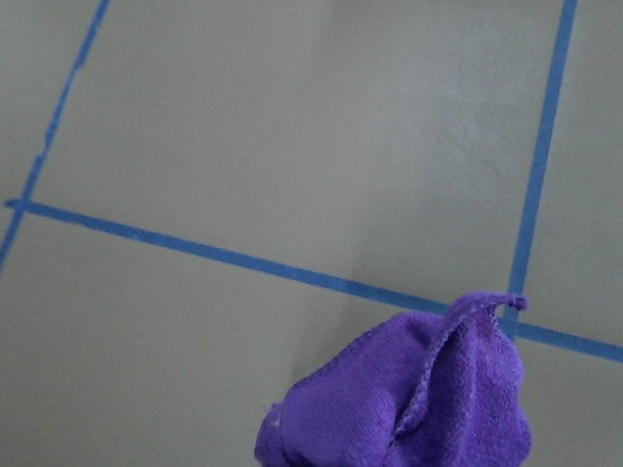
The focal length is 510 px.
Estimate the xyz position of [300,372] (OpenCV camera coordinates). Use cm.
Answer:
(-0.8, 9.9, 36.6)

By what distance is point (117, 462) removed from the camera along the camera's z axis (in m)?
0.37

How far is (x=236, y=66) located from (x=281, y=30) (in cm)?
5.0

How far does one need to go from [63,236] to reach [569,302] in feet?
1.29

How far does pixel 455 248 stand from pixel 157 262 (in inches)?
9.02

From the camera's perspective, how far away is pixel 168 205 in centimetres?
41.8

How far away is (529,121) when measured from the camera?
0.38m

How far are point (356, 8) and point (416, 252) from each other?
216 mm

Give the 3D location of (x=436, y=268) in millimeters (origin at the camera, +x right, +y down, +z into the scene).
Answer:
(90, 25, 366)

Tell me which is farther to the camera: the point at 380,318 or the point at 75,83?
the point at 75,83

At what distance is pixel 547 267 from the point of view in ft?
1.16

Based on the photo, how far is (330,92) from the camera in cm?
41.6

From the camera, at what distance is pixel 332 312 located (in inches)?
14.64

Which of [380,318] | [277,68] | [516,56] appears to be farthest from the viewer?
[277,68]

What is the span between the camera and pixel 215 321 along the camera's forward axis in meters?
0.39

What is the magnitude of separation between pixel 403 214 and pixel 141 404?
0.787 feet

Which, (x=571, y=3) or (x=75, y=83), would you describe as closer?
(x=571, y=3)

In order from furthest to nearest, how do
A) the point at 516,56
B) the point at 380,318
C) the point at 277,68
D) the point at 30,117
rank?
1. the point at 30,117
2. the point at 277,68
3. the point at 516,56
4. the point at 380,318

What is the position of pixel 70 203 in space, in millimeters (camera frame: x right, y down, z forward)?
(-203, -26, 435)

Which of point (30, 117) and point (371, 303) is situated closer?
point (371, 303)

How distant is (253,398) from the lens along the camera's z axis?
367 millimetres

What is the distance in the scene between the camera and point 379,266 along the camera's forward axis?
37.4 centimetres

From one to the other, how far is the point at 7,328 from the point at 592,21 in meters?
0.52
